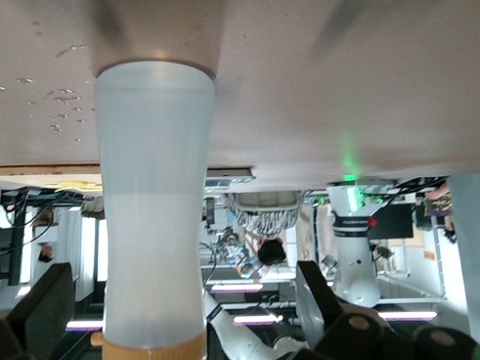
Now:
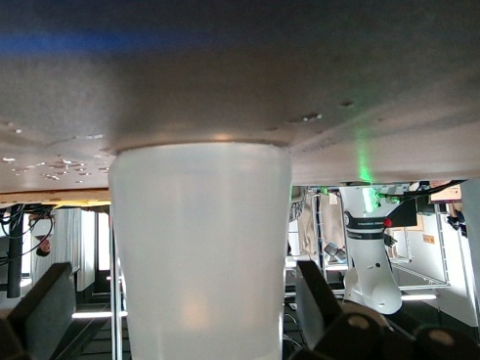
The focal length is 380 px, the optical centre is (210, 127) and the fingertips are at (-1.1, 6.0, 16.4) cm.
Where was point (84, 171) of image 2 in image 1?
[80, 114]
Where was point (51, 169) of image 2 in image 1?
[56, 106]
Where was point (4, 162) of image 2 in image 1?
[25, 86]
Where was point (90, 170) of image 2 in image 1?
[85, 112]
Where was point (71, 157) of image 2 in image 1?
[70, 80]
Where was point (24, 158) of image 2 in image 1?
[41, 82]
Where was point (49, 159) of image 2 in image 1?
[55, 85]
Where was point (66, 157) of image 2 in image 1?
[67, 80]
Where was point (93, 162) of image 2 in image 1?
[86, 95]
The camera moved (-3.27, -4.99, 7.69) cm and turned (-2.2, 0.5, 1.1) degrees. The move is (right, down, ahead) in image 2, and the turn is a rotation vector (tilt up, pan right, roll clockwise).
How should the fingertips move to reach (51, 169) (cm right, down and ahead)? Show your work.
Same point in image 1: (56, 106)
Lens distortion: small
With the camera's turn undone = (56, 106) rotated by (2.2, -0.5, -1.1) degrees = (51, 94)
Parallax in y = 94 − 169 = -75 px
Pixels from centre = 94 − 127 = -33 px
Depth = (focal length × move down − pixels from centre × move ahead) / parallax = (380 × (-4.99) − (-33) × 7.69) / (-75) = (-1896.2 − (-253.77)) / (-75) = -1642.43 / (-75) = 21.9 cm
Right of the camera = (x − centre x) × depth / focal length = (51 − 210) × 21.9 / 380 = -9.2 cm
Down from the camera = (y − centre y) × depth / focal length = (169 − 127) × 21.9 / 380 = 2.4 cm
Offset = (right, down, depth) − fingertips = (-9.2, 2.4, 21.9) − (-1.1, 6.0, 16.4) = (-8.1, -3.6, 5.5) cm
Between the fingers? no
